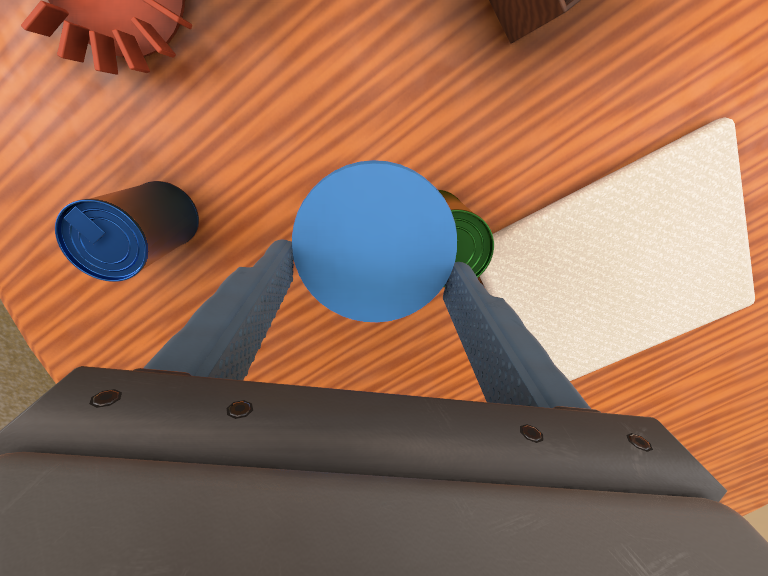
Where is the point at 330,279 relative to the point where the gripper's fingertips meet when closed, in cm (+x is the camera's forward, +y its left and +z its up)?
(-0.8, 2.2, -0.5)

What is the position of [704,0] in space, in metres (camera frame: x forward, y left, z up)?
(0.287, -0.255, 0.228)

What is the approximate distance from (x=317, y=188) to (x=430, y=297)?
3.37 inches

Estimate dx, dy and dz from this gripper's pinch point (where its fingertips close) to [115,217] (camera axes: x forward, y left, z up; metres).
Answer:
(0.048, 0.184, 0.040)

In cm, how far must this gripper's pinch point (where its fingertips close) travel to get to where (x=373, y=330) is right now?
20.2

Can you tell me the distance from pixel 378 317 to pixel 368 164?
0.279ft

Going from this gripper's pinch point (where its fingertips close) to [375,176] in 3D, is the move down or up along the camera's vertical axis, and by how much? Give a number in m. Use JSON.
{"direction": "up", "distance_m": 0.045}

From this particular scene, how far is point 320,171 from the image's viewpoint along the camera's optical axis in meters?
0.330

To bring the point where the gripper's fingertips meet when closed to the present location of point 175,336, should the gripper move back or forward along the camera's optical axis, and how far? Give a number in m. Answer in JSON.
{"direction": "back", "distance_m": 0.104}

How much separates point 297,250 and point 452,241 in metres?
0.083

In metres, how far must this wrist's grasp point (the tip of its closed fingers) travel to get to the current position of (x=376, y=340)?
0.211

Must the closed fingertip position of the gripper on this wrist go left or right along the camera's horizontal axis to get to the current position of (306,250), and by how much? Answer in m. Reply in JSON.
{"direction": "left", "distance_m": 0.034}

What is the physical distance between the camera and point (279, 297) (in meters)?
0.171

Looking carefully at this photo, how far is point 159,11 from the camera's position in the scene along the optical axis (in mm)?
252

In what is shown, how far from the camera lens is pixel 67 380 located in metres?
0.069

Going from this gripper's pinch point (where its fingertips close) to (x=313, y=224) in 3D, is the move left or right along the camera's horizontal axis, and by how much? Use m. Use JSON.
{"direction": "left", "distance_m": 0.029}

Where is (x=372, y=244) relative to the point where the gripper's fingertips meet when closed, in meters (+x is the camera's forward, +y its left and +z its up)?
(-0.015, -0.001, 0.013)

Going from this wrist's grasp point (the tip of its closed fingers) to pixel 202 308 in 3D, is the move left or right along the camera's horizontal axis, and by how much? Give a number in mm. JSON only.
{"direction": "left", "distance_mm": 53}

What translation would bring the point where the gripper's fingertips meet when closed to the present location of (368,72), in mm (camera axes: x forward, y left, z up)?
(91, 6, 169)

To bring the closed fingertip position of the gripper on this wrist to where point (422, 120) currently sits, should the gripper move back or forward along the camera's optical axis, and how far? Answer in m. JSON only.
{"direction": "forward", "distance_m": 0.108}
